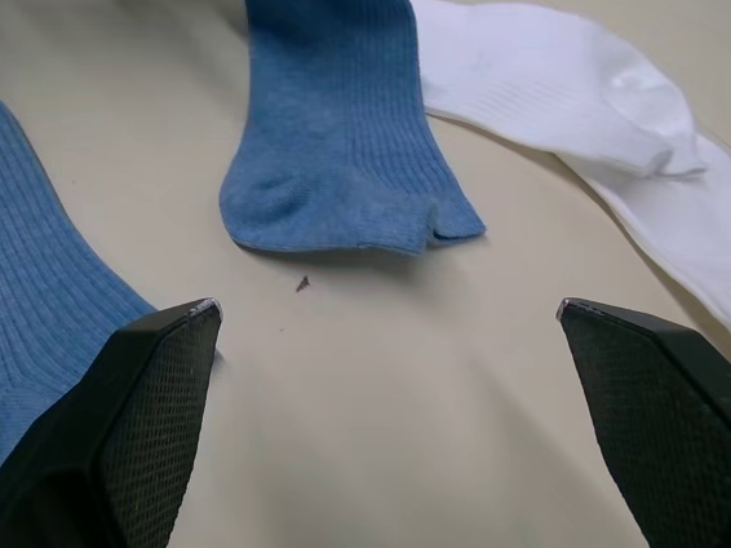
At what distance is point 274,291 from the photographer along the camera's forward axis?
0.17 meters

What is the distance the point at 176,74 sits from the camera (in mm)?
213

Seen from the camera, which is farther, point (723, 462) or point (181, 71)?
point (181, 71)

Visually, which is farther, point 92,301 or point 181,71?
point 181,71

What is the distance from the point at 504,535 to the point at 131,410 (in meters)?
0.12

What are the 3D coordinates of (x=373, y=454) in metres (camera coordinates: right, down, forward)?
(0.002, 0.054, 0.153)

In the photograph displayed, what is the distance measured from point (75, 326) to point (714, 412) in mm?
159

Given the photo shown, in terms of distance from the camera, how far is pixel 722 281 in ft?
0.69

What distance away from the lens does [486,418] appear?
16.5cm

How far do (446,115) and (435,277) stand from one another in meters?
0.09

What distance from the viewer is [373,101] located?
220 millimetres

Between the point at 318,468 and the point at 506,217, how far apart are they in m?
0.12

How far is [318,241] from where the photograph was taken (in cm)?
17.9

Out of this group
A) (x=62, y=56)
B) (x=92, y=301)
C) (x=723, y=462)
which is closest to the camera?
(x=723, y=462)

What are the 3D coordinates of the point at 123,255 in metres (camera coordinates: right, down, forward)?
(-0.084, -0.006, 0.170)

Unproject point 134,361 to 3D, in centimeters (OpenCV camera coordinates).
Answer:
(-3.2, 1.2, 6.8)

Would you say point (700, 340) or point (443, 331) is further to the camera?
point (443, 331)

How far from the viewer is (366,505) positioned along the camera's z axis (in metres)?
0.14

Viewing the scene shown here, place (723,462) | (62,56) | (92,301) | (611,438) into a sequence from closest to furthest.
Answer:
(723,462) → (611,438) → (92,301) → (62,56)

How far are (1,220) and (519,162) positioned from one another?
205 mm

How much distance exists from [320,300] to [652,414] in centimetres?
11.7

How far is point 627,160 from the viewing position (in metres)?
0.21

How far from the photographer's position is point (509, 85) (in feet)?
0.73
